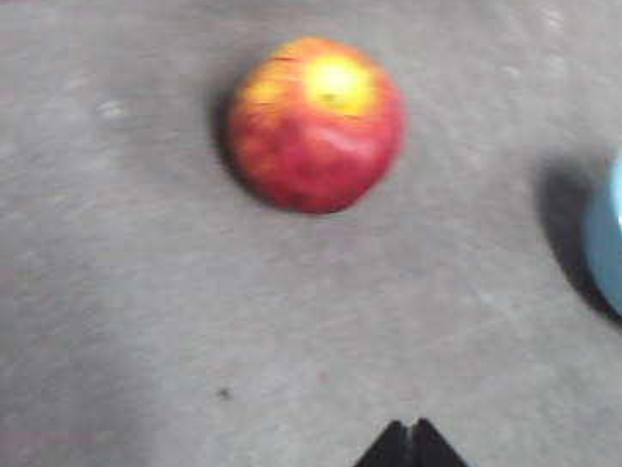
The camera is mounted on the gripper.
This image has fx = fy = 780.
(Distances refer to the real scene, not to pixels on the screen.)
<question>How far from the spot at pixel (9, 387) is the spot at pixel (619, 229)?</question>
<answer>11.0 inches</answer>
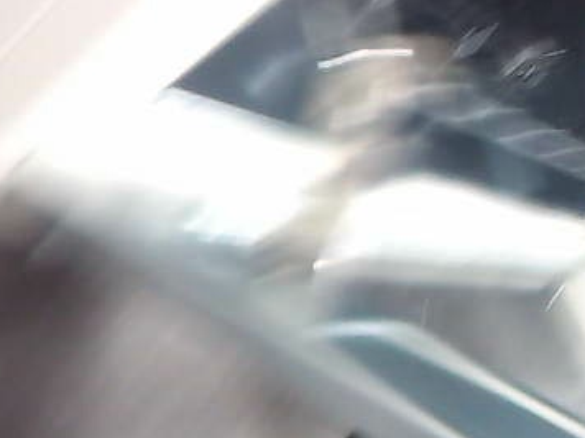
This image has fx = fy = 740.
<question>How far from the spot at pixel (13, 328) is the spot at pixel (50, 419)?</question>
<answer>0.9 inches</answer>
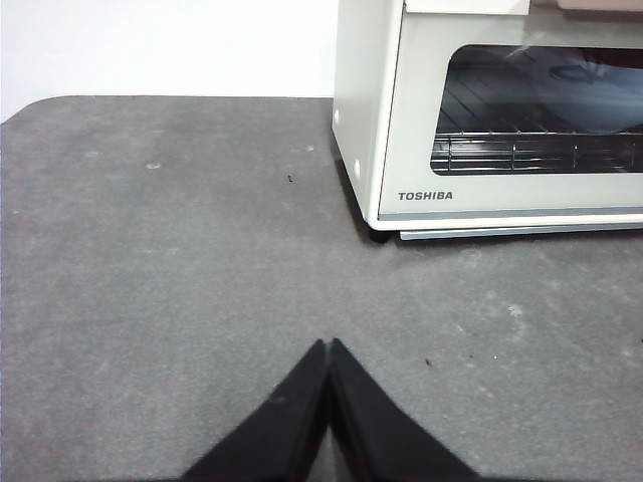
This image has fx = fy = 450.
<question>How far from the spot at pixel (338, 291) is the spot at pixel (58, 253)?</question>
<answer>8.4 inches</answer>
